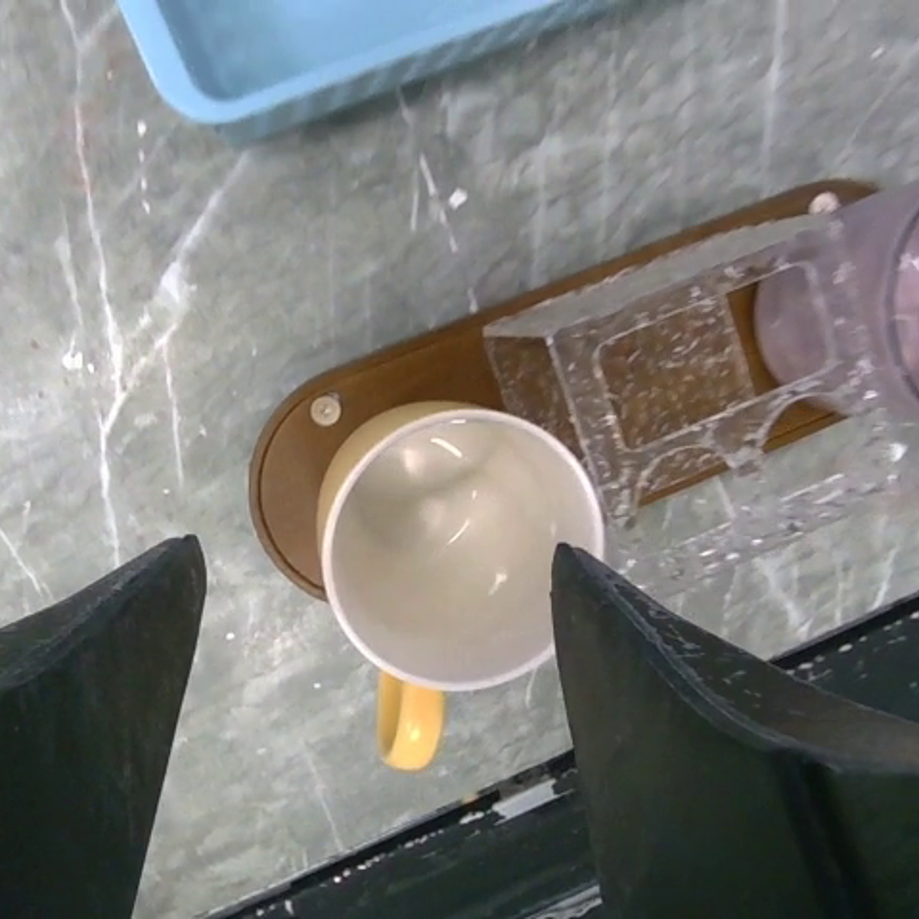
- Quick one: depth of the light-blue perforated plastic basket at pixel (261, 66)? Tell me briefly.
- 32.1 centimetres or so.
- Relative to the gripper, how far over to the left or right is the light-blue perforated plastic basket at pixel (261, 66)? Tell me briefly.
- Around 5.4 centimetres to the left.
- What is the lateral distance, with direction, from the gripper tips to the dark brown tray at pixel (431, 364)? Tell me briefly.
- Maybe 1.3 centimetres to the right.
- what's the forward distance to the dark brown tray at pixel (431, 364) from the fingertips along the gripper's pointing direction
Tell me briefly.
- Close to 15.5 centimetres.
